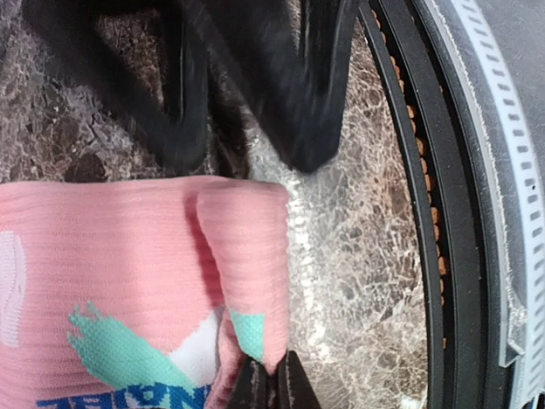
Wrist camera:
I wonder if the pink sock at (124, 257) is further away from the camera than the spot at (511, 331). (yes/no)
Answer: no
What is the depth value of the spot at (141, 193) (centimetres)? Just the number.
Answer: 8.8
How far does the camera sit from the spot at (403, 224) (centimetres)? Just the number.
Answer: 12.0
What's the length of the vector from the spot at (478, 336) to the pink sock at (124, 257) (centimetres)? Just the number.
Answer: 17.1
